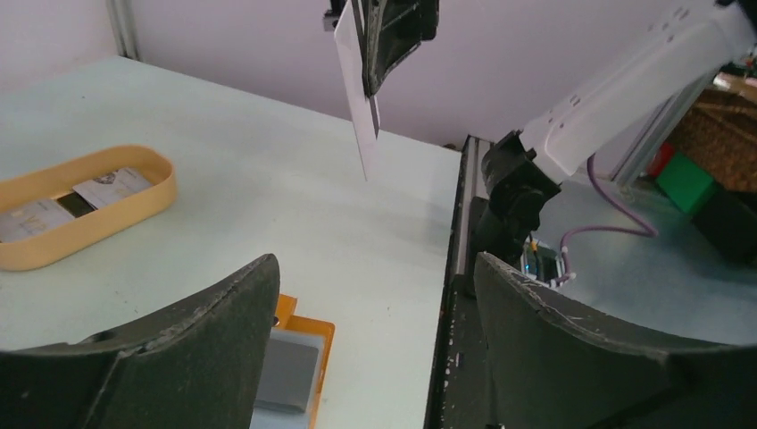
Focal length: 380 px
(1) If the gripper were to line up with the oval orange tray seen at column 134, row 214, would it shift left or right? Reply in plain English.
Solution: Going by the photo, left.
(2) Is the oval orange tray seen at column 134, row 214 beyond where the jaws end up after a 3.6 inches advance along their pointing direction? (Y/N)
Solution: Y
